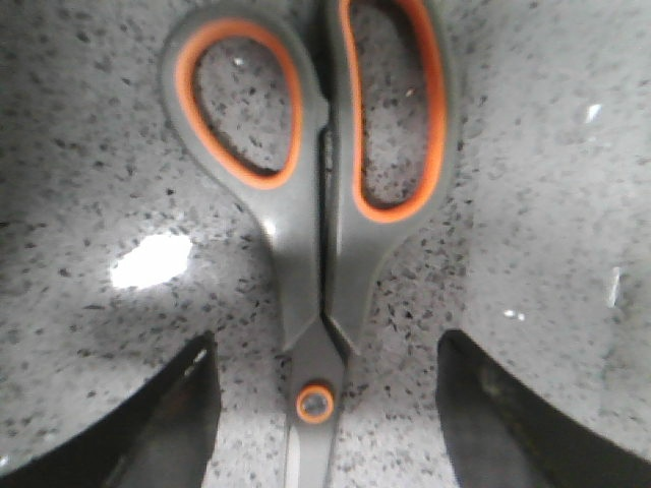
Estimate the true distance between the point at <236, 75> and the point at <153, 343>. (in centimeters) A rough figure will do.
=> 8 centimeters.
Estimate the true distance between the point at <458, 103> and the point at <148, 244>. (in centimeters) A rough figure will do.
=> 9 centimeters.
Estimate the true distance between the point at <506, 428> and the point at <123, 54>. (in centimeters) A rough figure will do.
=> 13 centimeters.
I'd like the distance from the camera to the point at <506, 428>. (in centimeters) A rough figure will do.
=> 8 centimeters.
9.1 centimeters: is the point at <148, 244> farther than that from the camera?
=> Yes.
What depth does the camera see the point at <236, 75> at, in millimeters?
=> 137 millimeters.
